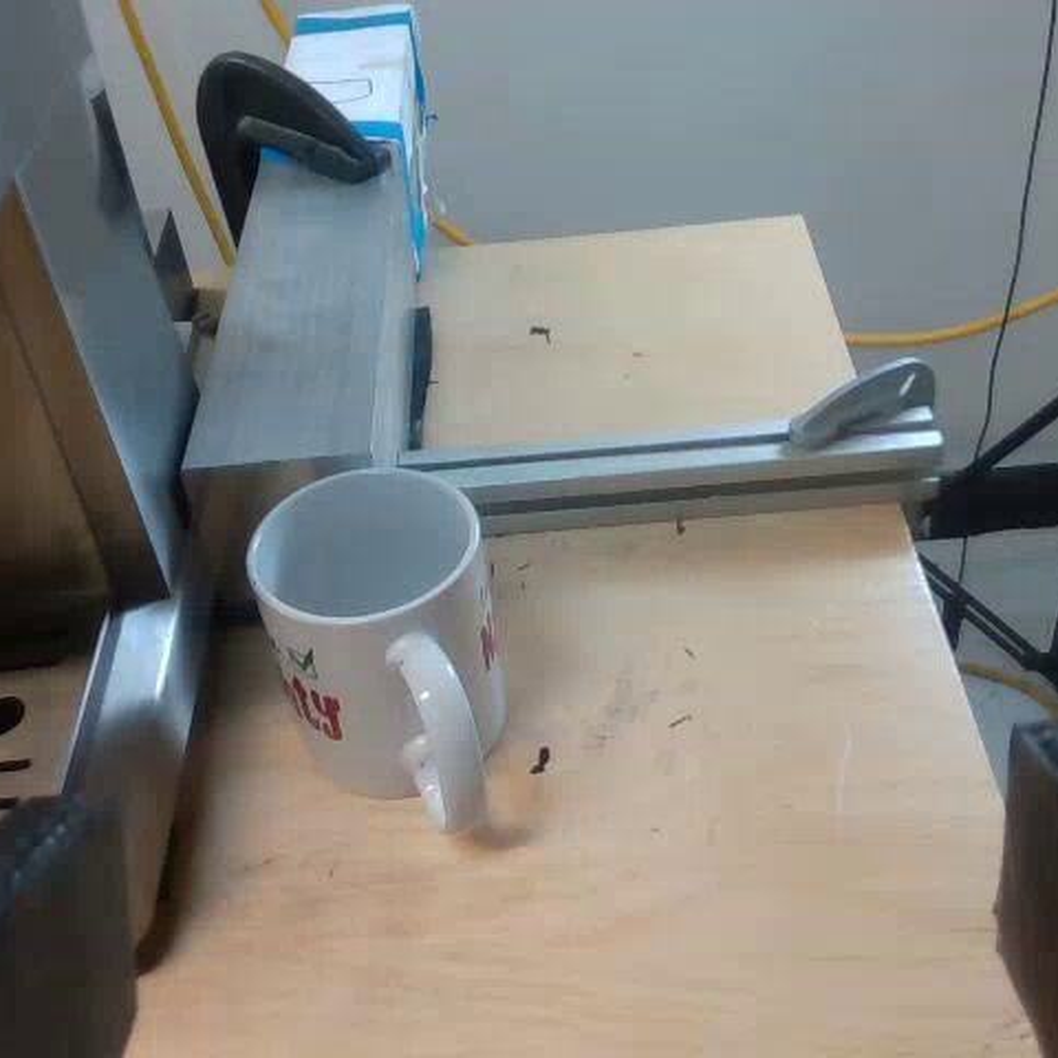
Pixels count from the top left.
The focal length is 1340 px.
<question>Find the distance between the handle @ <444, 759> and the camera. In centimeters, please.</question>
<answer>I'd say 43.6 cm.</answer>
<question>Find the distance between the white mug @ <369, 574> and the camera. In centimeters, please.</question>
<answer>I'd say 51.7 cm.</answer>
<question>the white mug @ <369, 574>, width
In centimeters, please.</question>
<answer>Probably around 7.5 cm.</answer>
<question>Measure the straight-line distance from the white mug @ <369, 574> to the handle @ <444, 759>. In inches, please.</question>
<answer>approx 4.2 in</answer>
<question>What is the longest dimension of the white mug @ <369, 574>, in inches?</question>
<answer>4.7 in, roughly.</answer>
